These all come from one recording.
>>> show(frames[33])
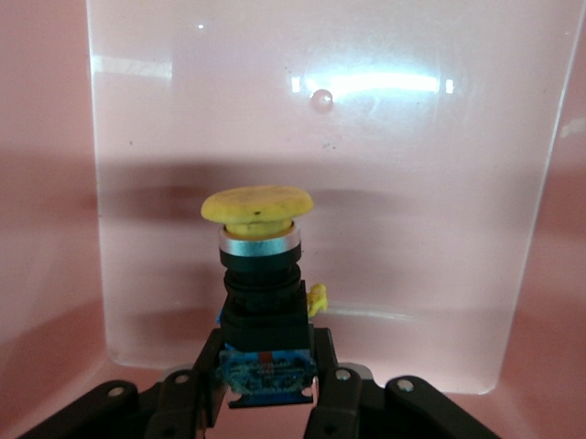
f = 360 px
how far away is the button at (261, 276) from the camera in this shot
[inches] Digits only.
4.7
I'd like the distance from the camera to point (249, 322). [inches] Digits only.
4.8
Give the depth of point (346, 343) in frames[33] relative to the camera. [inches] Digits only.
7.5
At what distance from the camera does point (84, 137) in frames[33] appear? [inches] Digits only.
6.5
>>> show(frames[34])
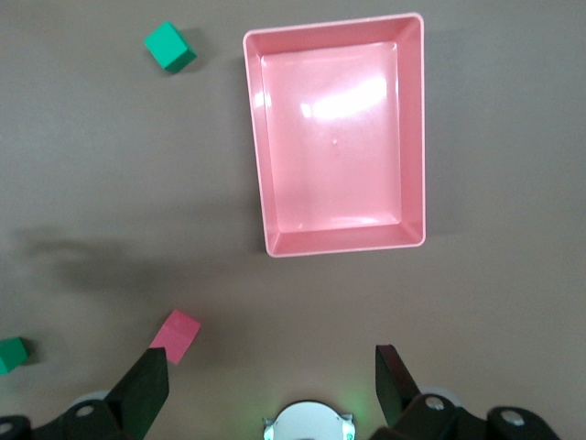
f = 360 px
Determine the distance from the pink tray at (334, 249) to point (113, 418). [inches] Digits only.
18.1
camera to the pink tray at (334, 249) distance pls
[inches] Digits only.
21.6
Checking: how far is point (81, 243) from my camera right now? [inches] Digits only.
25.8
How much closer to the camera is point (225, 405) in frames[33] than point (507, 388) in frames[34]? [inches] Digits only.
20.6
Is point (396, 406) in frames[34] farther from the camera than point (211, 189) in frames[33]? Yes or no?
No
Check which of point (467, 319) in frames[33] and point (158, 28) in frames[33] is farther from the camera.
point (467, 319) in frames[33]
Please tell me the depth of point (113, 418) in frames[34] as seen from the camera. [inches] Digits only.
4.1
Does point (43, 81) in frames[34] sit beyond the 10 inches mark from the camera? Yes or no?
Yes
